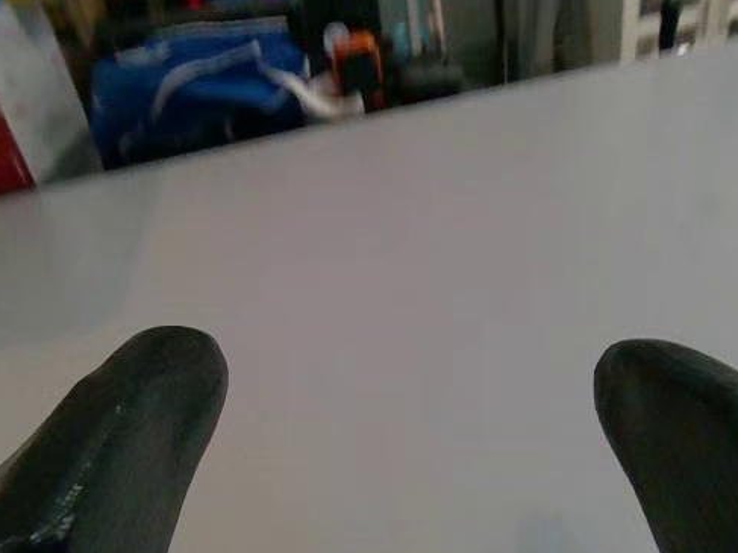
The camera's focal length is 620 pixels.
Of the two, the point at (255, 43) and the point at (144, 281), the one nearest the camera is the point at (144, 281).
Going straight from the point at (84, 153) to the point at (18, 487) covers 997 mm.
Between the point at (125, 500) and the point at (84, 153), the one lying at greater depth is the point at (84, 153).
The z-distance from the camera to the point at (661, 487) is 88 mm.
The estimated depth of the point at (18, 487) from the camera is 59 mm.
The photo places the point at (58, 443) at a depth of 64 mm.
